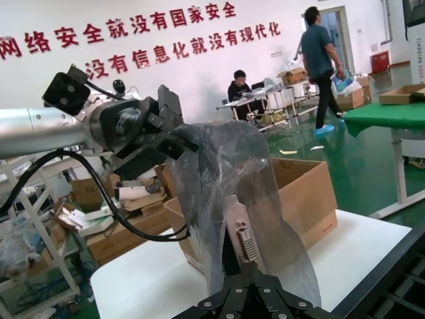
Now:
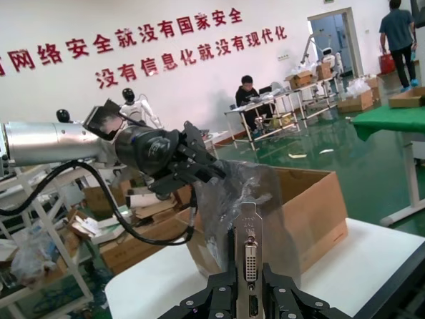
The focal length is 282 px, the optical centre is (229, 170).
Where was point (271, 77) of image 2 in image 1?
[264, 73]
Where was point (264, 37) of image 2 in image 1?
[257, 33]
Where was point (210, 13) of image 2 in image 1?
[204, 6]
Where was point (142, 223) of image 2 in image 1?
[130, 216]
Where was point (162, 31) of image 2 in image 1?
[154, 22]
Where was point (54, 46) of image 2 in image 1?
[42, 34]
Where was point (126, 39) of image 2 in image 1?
[117, 30]
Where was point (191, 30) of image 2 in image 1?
[184, 23]
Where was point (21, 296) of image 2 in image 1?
[4, 288]
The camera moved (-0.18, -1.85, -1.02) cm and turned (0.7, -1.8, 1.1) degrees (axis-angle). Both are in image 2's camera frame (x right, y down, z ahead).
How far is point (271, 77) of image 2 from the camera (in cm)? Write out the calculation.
Match in image 1: (264, 73)
Lens distortion: small
Without the rotation = (264, 73) rotated by (-0.7, 1.8, -1.1) degrees = (271, 76)
Parallax in y = 76 - 77 = -1 px, too small to triangulate
Depth ≈ 569.4 cm
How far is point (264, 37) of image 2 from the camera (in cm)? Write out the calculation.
Match in image 1: (257, 33)
Lens distortion: small
Without the rotation = (257, 33) rotated by (-0.7, 1.8, -1.1) degrees = (263, 36)
Parallax in x = 263 - 264 = -1 px, too small to triangulate
Depth ≈ 552.7 cm
